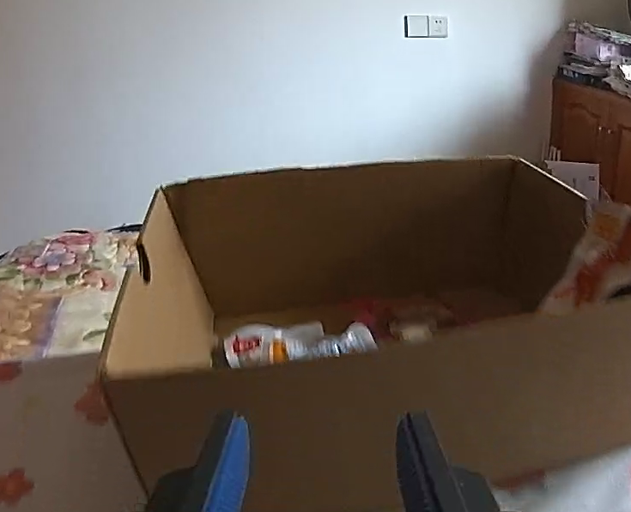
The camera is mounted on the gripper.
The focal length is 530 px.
(1) Taking depth into account, what's the distance between point (69, 143) and point (88, 42) in m?
Solution: 0.39 metres
(2) Find an orange-and-white bag and give the pixel.
Solution: (606, 257)
(3) how far away is the open cardboard box at (397, 399) from the camera in this shot
Answer in m.
Solution: 0.22 metres
(4) How far would I have to move to get from point (379, 9) to point (232, 366) in a straight line in m?
Solution: 1.86 metres
